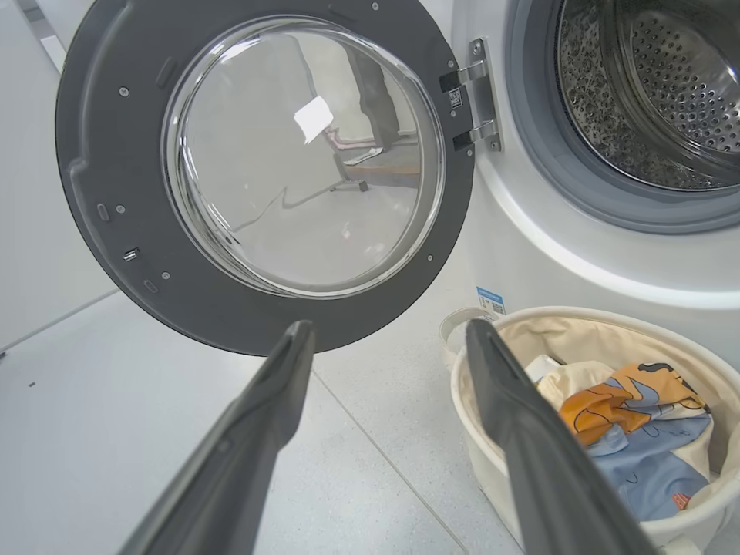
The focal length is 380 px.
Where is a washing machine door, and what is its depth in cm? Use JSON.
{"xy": [132, 186], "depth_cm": 35.9}
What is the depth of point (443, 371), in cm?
80.6
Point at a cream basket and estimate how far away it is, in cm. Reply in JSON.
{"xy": [736, 432], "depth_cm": 33.6}
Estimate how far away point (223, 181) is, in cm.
39.6
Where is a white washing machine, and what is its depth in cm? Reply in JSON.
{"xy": [671, 261], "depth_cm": 42.3}
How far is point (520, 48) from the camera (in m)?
0.439
